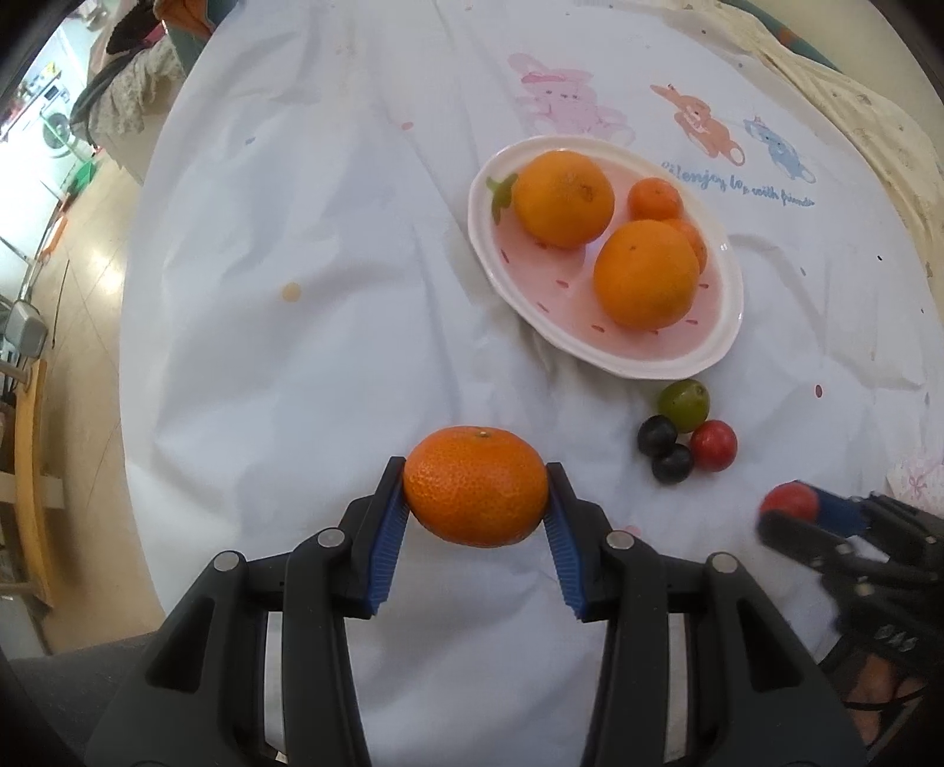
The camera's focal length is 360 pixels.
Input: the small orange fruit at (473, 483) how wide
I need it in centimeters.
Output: 4.2 cm
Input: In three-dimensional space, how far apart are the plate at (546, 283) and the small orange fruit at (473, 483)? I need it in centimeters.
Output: 15.2 cm
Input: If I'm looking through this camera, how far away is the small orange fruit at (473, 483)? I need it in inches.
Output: 3.7 in
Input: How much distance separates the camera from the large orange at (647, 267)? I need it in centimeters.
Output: 16.6 cm
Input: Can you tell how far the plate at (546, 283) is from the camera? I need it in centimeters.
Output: 21.2 cm
